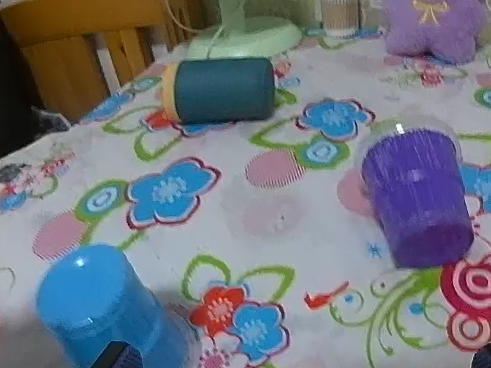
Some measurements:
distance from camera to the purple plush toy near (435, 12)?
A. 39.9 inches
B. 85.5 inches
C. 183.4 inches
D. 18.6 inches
D. 18.6 inches
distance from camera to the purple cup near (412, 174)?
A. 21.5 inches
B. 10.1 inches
B. 10.1 inches
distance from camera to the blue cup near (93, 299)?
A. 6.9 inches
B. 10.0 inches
A. 6.9 inches
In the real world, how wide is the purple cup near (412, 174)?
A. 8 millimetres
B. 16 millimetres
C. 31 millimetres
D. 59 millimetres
D. 59 millimetres
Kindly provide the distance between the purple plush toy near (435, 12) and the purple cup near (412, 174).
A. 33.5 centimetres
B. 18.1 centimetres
A. 33.5 centimetres
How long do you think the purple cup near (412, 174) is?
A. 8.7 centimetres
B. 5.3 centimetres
A. 8.7 centimetres
